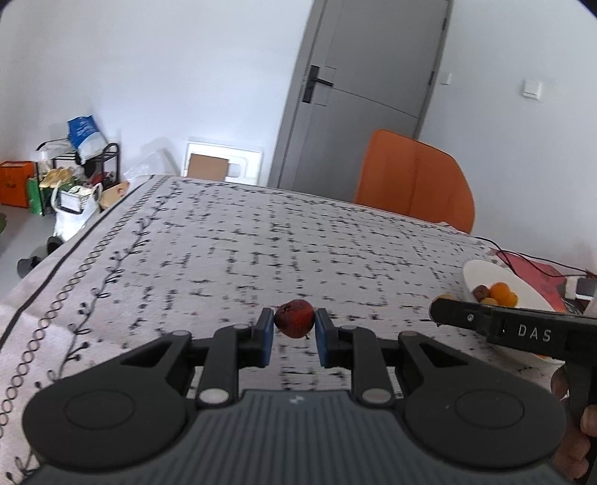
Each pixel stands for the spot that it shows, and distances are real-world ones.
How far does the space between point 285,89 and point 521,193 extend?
51.92 inches

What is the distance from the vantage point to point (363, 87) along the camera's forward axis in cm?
142.0

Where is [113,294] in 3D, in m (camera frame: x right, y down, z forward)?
(-0.149, 0.036, 0.188)

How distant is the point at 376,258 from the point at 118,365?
0.32 m

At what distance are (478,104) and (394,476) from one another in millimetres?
1579

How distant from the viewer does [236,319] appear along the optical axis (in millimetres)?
207

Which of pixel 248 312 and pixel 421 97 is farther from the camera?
pixel 421 97

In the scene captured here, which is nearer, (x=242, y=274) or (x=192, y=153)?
(x=242, y=274)

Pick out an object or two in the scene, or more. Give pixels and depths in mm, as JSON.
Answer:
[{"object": "small red fruit", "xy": [295, 318], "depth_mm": 137}, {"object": "bench", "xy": [261, 239], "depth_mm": 320}]

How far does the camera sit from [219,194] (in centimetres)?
40.9

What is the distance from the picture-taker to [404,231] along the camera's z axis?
455 millimetres

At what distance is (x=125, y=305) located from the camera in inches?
7.25

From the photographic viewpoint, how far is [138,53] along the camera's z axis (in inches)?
44.90

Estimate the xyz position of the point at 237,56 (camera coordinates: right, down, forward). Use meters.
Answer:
(-0.330, -1.086, 1.268)

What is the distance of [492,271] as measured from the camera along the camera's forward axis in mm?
339

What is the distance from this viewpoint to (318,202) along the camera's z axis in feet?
1.56

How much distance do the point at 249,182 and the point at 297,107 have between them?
0.54 meters

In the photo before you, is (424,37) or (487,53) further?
(424,37)
